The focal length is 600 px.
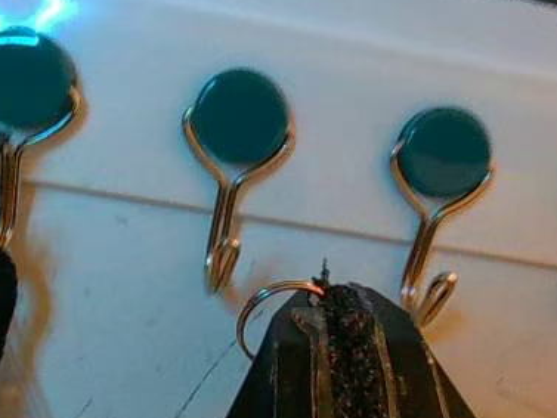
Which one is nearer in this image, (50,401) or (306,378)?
(306,378)

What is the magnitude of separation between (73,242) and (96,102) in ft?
0.09

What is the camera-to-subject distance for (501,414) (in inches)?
5.11

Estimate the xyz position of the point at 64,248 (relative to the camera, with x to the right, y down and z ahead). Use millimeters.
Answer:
(-42, 8, 117)

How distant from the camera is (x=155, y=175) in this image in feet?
0.39

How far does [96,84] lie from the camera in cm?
11.6

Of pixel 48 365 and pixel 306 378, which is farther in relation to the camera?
pixel 48 365

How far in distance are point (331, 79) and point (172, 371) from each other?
0.07 metres

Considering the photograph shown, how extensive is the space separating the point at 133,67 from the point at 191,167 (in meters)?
0.02

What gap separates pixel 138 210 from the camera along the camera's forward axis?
0.12 m

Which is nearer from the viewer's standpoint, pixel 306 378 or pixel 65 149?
pixel 306 378

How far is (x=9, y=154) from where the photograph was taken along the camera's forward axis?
0.11 meters

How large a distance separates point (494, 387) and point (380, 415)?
65 mm

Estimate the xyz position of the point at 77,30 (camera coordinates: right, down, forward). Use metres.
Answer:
(-0.039, -0.034, 0.115)

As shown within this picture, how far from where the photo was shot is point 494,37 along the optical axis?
0.12 meters

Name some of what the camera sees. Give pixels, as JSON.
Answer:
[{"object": "thin silver key ring", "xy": [268, 307]}]

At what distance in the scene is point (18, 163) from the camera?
0.11 m

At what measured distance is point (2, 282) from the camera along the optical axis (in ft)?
0.36
